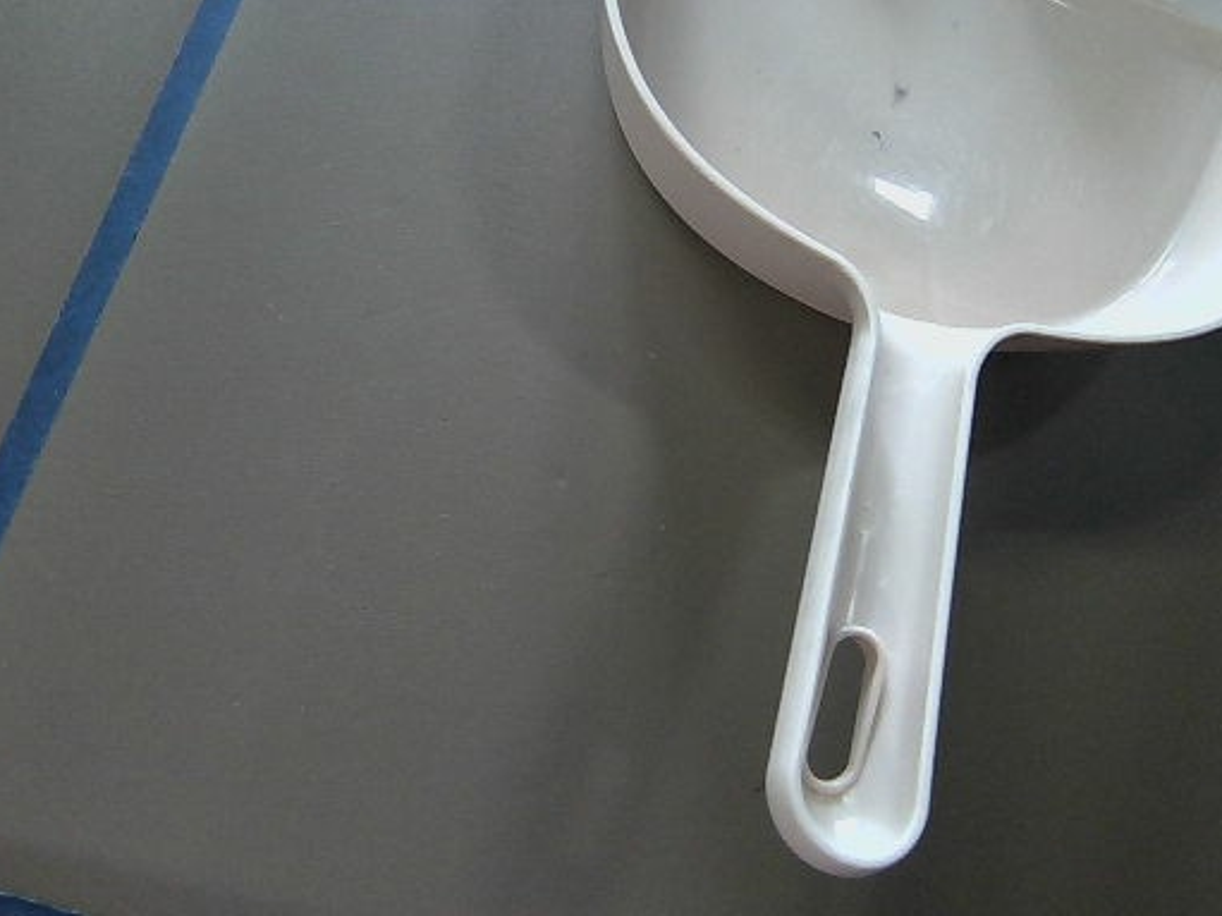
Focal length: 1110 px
The maximum extent of the handle is roughly 12 cm.
The handle lies at roughly 25 cm from the camera.
The handle is roughly 3 cm across.
